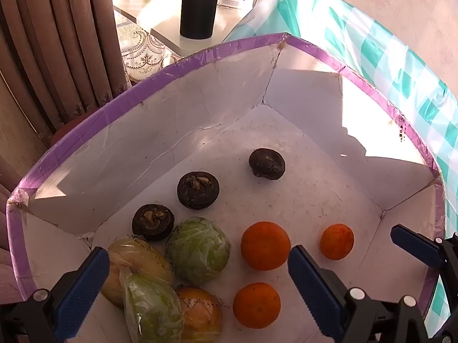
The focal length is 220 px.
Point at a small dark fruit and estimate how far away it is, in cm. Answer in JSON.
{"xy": [197, 189], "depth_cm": 21.0}
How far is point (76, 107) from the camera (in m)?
0.625
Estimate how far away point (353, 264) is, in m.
0.202
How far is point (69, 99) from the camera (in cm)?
57.9
